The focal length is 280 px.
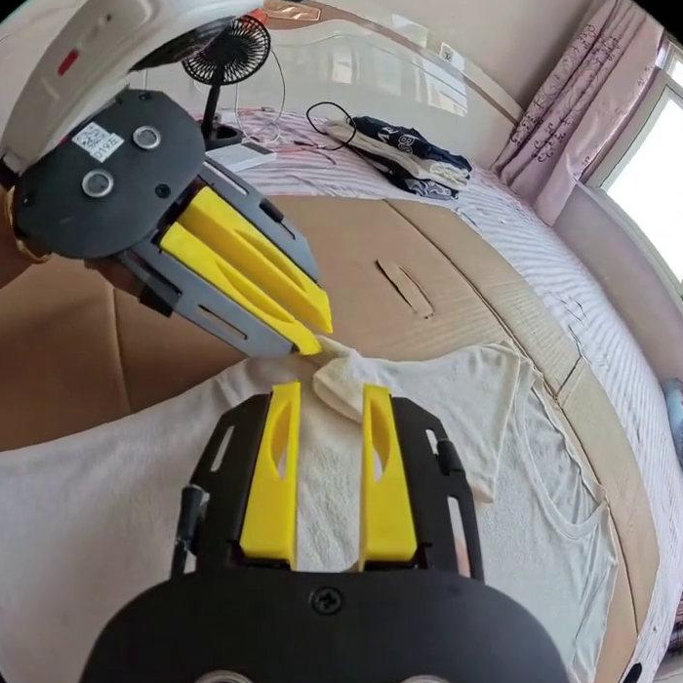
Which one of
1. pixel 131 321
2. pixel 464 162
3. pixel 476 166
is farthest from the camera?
pixel 476 166

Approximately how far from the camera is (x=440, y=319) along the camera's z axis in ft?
1.395

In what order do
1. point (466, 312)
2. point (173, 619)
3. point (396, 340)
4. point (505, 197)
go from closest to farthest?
1. point (173, 619)
2. point (396, 340)
3. point (466, 312)
4. point (505, 197)

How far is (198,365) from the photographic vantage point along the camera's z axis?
0.244 m

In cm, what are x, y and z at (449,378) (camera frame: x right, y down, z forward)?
(13.8, 4.3, 33.6)

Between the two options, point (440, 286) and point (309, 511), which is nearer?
point (309, 511)

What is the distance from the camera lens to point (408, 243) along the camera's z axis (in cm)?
54.9

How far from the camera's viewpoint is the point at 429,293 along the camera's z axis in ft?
1.505

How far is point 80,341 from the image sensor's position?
0.213m

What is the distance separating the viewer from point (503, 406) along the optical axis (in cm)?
34.5

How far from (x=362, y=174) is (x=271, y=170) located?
0.951 feet

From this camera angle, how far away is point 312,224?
47.0 cm

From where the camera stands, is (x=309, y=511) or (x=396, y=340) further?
(x=396, y=340)

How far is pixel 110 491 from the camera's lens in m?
0.146

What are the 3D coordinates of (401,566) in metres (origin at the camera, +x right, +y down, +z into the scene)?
(0.016, 0.053, 0.051)

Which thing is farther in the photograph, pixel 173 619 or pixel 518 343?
pixel 518 343

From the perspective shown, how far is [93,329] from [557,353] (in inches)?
32.39

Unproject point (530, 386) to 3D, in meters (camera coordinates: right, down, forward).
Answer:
(0.313, 0.062, 0.393)

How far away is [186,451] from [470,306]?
1.625 ft

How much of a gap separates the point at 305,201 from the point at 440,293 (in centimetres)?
31.4

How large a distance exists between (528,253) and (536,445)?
3.186 ft

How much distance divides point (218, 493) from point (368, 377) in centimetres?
22.3

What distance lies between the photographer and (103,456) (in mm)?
159
